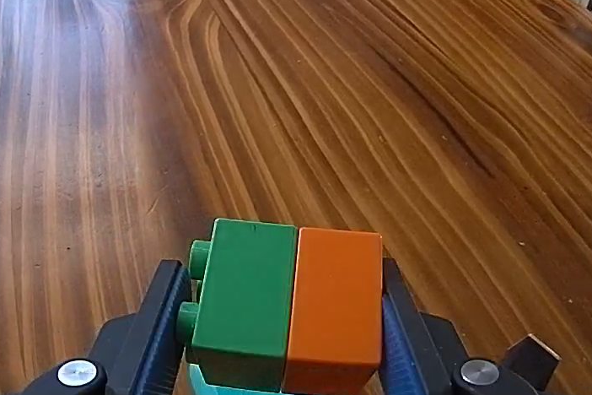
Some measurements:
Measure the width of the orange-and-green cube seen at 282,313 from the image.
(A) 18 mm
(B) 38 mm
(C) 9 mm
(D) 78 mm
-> B
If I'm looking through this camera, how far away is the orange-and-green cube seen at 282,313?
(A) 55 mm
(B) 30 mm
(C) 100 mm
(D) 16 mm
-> C
